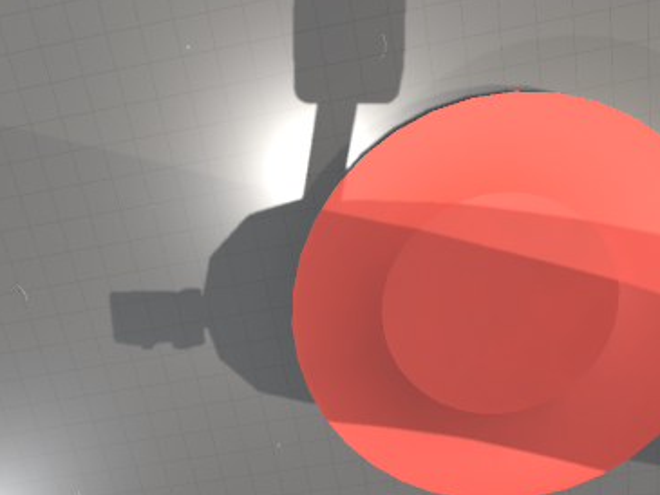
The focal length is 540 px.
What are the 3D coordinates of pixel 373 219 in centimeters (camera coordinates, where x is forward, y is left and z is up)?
(23.2, -1.8, 1.2)

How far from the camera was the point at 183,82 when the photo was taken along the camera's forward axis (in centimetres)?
23.1

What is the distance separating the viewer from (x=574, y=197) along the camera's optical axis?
235 mm

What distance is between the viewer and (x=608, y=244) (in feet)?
0.789

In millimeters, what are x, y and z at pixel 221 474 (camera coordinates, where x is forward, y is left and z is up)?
(272, 56, -117)

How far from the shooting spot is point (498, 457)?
0.841ft

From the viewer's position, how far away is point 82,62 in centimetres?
22.9

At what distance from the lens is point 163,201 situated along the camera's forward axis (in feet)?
0.793

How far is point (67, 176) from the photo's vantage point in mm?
239

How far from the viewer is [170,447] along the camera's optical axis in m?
0.269

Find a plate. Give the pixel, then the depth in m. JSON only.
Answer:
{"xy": [510, 295], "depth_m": 0.246}
